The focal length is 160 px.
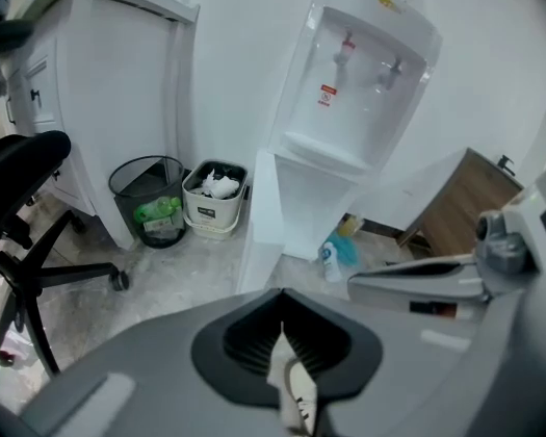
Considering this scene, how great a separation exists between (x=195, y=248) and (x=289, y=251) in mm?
358

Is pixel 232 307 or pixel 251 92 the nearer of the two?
pixel 232 307

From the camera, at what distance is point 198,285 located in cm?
45.9

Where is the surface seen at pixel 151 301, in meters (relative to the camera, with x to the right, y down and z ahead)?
(-0.377, 0.261, 0.389)

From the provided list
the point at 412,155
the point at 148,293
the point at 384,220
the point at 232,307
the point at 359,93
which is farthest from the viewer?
the point at 384,220

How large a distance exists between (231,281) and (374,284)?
0.470 metres

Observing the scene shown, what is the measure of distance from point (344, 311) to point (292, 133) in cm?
36.2

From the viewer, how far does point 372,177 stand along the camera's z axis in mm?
362

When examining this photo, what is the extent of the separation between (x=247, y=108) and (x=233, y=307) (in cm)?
60.9

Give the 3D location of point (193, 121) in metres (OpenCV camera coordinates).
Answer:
(-0.316, -0.384, 0.521)

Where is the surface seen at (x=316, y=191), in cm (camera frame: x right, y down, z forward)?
(12.8, -7.8, 44.5)

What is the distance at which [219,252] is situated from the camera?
1.823 ft

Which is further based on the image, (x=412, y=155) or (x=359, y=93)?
(x=412, y=155)

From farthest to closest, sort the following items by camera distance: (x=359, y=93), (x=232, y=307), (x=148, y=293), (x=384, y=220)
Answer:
(x=384, y=220)
(x=148, y=293)
(x=359, y=93)
(x=232, y=307)

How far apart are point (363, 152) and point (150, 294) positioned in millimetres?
736

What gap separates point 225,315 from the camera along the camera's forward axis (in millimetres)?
69

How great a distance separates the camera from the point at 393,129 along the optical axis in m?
0.276

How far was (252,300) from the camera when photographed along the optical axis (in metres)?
0.089

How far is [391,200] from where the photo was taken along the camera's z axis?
682 millimetres

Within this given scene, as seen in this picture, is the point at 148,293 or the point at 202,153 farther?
the point at 202,153

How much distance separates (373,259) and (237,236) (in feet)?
2.358

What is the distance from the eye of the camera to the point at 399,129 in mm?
269

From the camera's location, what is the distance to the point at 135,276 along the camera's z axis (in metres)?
0.418
